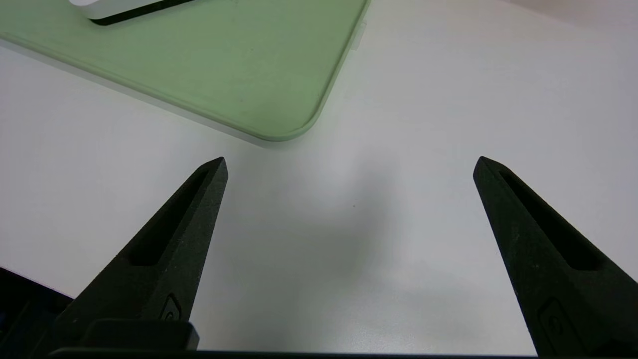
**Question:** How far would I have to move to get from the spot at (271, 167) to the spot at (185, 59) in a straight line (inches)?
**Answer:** 4.6 inches or so.

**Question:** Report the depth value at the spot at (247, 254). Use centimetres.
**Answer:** 21.5 centimetres or so.

